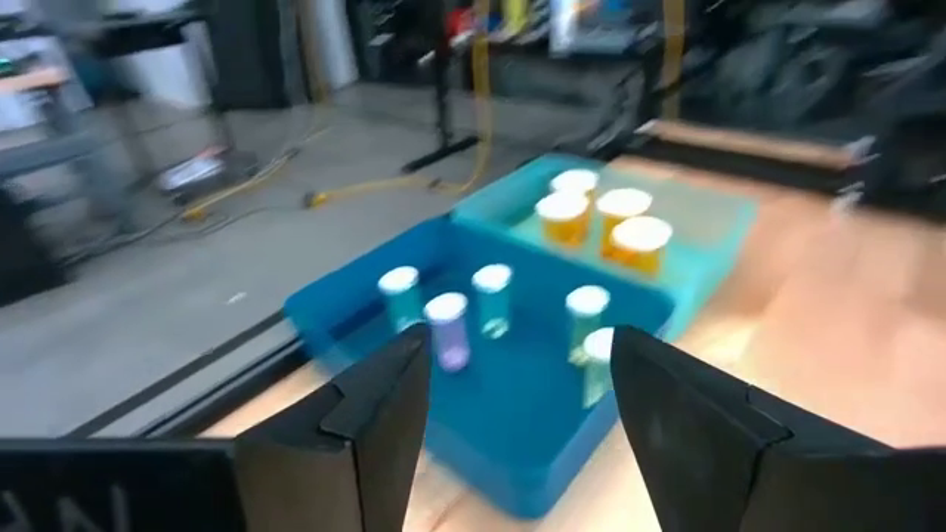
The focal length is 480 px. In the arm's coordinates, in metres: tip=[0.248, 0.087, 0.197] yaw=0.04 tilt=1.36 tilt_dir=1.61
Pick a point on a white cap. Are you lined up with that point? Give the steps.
White cap: at (589, 297)
Going straight down, the gripper lands: below the image
Error right in the image ≈ 0.071 m
Error up in the image ≈ 0.218 m
Image right, in the arm's axes = (cos(yaw), sin(yaw)) = (cos(0.04), sin(0.04)) = (0.999, 0.040)
Image up, in the arm's axes = (-sin(yaw), cos(yaw)) = (-0.040, 0.999)
Move = error right * image right + error up * image up = 0.071 * (0.999, 0.040) + 0.218 * (-0.040, 0.999) = (0.062, 0.221) m
Goal = tip + move = (0.248, 0.087) + (0.062, 0.221) = (0.310, 0.308) m
Distance to move = sqrt(0.062^2 + 0.221^2) = 0.230 m
Lined up (within 0.02 m)? 0.230 >= 0.02, so no
